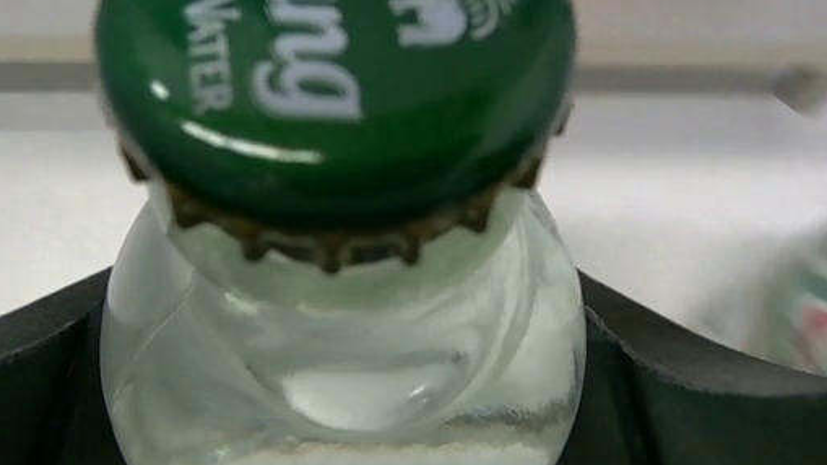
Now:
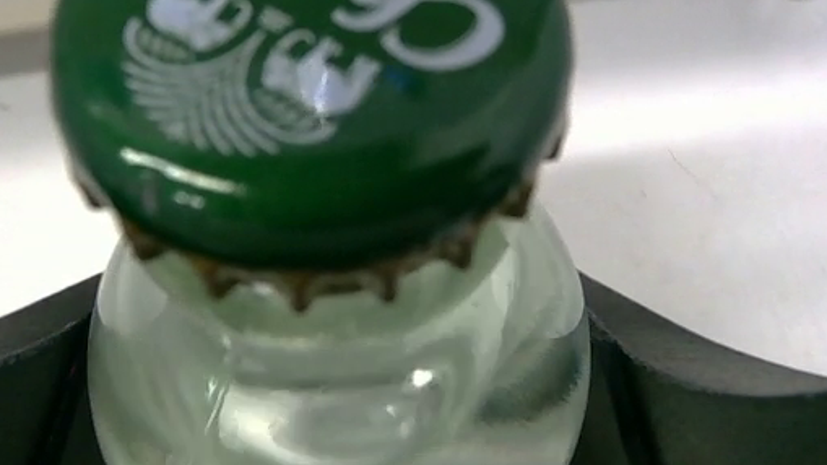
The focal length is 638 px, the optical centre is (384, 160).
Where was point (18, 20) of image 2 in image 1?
hidden
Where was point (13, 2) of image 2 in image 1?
hidden
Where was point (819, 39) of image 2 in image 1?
[818, 150]
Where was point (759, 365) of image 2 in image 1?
on the gripper
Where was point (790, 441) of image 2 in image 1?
on the gripper
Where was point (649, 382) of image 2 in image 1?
on the gripper
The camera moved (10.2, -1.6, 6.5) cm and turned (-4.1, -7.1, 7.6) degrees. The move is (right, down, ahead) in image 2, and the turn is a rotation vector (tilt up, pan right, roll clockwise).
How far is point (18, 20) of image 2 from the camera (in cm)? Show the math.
Match in image 1: hidden, so can't triangulate
Estimated depth ≈ 20.7 cm
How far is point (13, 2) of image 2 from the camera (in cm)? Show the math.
Match in image 1: hidden, so can't triangulate
Estimated depth ≈ 20.3 cm
